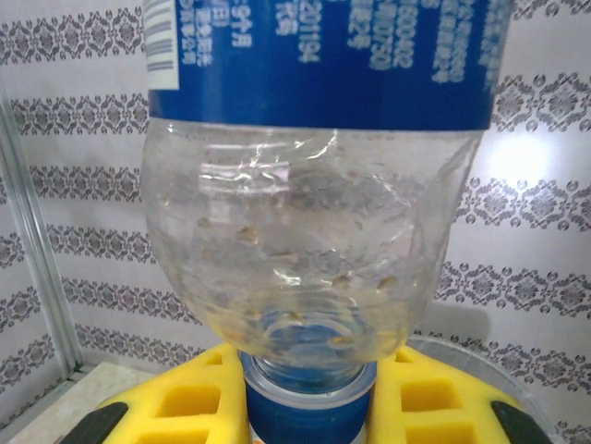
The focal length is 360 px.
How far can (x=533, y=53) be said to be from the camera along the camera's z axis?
0.456 metres

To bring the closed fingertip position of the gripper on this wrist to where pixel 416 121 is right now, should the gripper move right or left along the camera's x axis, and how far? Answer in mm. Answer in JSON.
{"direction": "right", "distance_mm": 17}

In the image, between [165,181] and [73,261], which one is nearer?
[165,181]

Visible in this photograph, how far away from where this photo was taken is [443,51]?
51mm

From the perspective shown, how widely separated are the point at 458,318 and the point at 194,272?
2.042 feet

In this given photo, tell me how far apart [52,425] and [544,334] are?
0.951 meters

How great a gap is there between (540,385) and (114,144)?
866 millimetres

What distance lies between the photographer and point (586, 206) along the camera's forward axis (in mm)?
486

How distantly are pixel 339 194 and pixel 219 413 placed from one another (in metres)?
0.041

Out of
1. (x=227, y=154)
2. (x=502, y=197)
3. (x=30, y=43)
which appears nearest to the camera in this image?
(x=227, y=154)

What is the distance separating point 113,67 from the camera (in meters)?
0.643

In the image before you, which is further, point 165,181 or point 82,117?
point 82,117

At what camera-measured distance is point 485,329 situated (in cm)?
58.8

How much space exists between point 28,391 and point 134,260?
435 millimetres

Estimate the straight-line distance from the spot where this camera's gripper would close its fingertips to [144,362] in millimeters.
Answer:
921

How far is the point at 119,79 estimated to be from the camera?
647mm

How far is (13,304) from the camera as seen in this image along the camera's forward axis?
806mm

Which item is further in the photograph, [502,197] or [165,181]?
[502,197]

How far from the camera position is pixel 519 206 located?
0.514 m

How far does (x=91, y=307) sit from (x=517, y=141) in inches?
36.99

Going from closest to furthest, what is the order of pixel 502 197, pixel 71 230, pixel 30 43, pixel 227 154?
pixel 227 154 → pixel 502 197 → pixel 30 43 → pixel 71 230

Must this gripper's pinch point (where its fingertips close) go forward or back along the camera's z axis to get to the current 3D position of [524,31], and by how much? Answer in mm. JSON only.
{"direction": "forward", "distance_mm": 360}

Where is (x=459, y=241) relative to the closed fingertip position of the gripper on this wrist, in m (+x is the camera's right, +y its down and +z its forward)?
(0.251, -0.011, 0.464)

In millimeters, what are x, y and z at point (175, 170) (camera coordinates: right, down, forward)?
(-20, -9, 61)

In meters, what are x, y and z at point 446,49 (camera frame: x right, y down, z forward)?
(0.021, -0.025, 0.051)

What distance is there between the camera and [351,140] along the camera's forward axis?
0.176 ft

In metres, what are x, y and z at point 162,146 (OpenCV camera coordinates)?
(-0.023, -0.014, 0.064)
